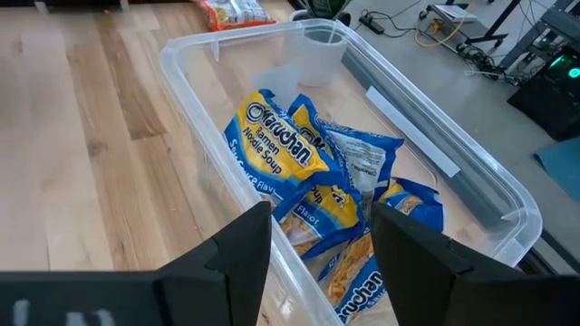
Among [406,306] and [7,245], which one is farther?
[7,245]

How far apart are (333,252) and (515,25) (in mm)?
3735

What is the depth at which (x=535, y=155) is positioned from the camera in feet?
6.80

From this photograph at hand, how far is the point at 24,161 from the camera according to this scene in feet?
0.97

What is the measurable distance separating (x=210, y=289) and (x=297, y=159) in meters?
0.19

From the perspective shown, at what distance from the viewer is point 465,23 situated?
9.733 ft

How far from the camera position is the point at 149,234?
0.921 ft

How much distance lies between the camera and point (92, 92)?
36.8 centimetres

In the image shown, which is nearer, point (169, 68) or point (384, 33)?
point (169, 68)

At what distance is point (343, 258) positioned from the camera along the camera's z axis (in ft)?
0.75

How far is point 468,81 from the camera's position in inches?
98.86

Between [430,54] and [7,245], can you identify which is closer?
[7,245]

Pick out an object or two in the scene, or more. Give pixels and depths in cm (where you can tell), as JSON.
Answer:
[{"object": "blue packets", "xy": [285, 149], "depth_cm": 24.9}, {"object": "clear tub", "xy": [204, 100]}]

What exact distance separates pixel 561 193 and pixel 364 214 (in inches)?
91.15

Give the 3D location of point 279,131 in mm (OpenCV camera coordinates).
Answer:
(-13, -30, 260)

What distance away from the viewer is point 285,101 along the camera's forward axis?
1.028 feet

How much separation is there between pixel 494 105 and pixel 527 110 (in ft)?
0.98

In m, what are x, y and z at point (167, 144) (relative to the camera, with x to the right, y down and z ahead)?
(-0.149, -0.025, 0.347)
